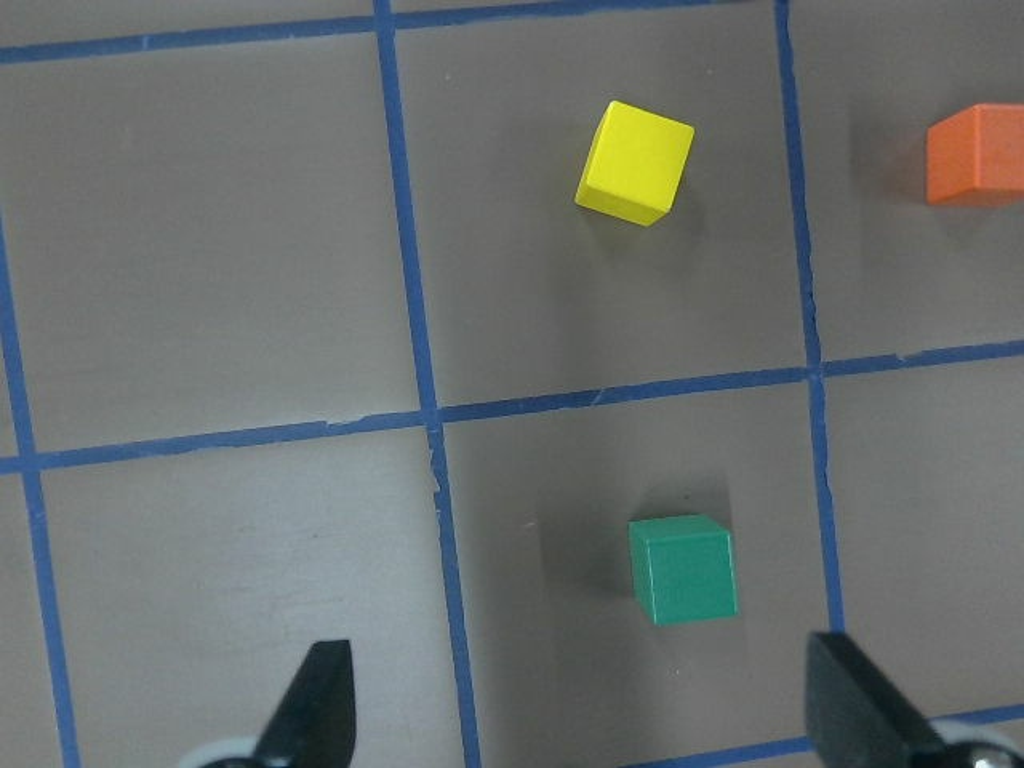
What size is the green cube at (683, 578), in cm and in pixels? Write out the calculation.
True span ≈ 6.0 cm
Endpoints: (677, 517), (688, 621)
Span in pixels = √((688 − 677)² + (621 − 517)²) = 105 px
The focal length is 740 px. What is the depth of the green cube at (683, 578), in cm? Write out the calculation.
Depth = focal length × true span / span in pixels = 740 × 6.0 / 105 = 42.3 cm
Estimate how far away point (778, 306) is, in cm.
46.5
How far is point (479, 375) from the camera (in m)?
0.454
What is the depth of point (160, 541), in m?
0.446
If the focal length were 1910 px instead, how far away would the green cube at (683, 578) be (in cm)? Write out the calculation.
Depth = focal length × true span / span in pixels = 1910 × 6.0 / 105 = 109.1 cm
